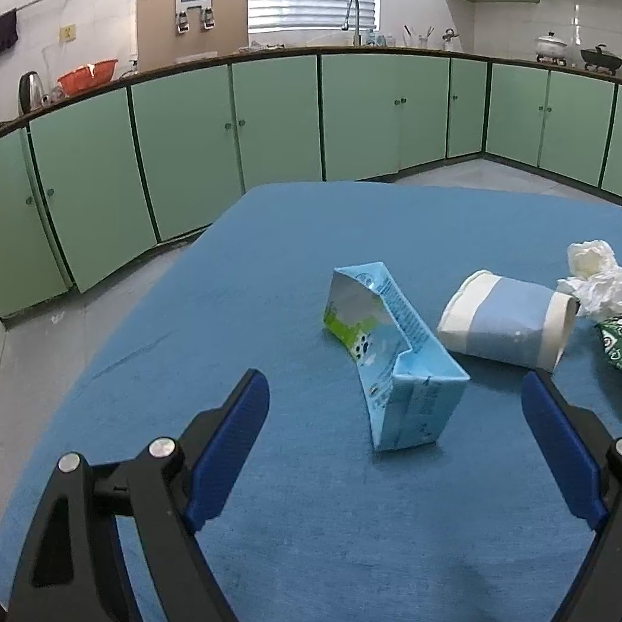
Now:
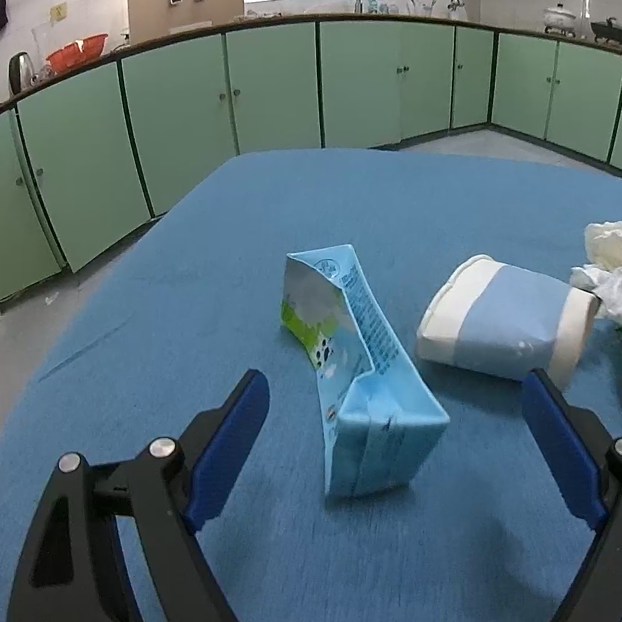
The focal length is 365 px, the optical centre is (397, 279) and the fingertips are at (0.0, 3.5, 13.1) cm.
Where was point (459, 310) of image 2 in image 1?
[468, 311]
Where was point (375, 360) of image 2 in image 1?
[411, 343]
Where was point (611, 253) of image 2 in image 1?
[590, 267]
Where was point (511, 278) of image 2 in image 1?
[507, 287]
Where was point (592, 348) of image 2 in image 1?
[575, 342]
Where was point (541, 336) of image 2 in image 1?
[532, 326]
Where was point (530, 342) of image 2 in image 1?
[524, 331]
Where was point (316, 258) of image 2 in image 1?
[355, 272]
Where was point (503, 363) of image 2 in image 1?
[503, 348]
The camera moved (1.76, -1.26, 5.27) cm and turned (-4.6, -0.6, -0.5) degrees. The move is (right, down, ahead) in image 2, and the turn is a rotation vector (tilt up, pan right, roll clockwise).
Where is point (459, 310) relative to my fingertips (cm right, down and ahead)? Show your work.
Same point in image 1: (468, 311)
Lens distortion: small
Without the rotation = (468, 311) rotated by (4.6, 0.6, 0.5) degrees = (472, 282)
Shift in y = 282 - 310 = -28 px
Pixels from centre = 282 - 279 = 3 px
Depth = (focal length * move down - pixels from centre * move ahead) / shift = (365 * (-1.26) - 3 * 5.27) / (-28) = (-459.9 - 15.81) / (-28) = -475.71 / (-28) = 17.0 cm
Right of the camera = (x - centre x) * depth / focal length = (459 - 397) * 17.0 / 365 = 2.9 cm
Down from the camera = (y - centre y) * depth / focal length = (310 - 279) * 17.0 / 365 = 1.4 cm
Offset = (right, down, depth) - fingertips = (2.9, 1.4, 17.0) - (0.0, 3.5, 13.1) = (2.9, -2.1, 3.9) cm
Would the fingertips close on that exact spot? no
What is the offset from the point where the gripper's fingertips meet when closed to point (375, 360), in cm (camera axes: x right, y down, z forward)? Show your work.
Same point in image 1: (411, 343)
Lens distortion: small
Without the rotation = (411, 343) rotated by (4.6, 0.6, 0.5) degrees = (414, 313)
Shift in y = 313 - 360 = -47 px
Pixels from centre = 313 - 279 = 34 px
Depth = (focal length * move down - pixels from centre * move ahead) / shift = (365 * (-1.26) - 34 * 5.27) / (-47) = (-459.9 - 179.18) / (-47) = -639.08 / (-47) = 13.6 cm
Right of the camera = (x - centre x) * depth / focal length = (375 - 397) * 13.6 / 365 = -0.8 cm
Down from the camera = (y - centre y) * depth / focal length = (360 - 279) * 13.6 / 365 = 3.0 cm
Offset = (right, down, depth) - fingertips = (-0.8, 3.0, 13.6) - (0.0, 3.5, 13.1) = (-0.8, -0.5, 0.5) cm
Would the fingertips close on that exact spot? maybe
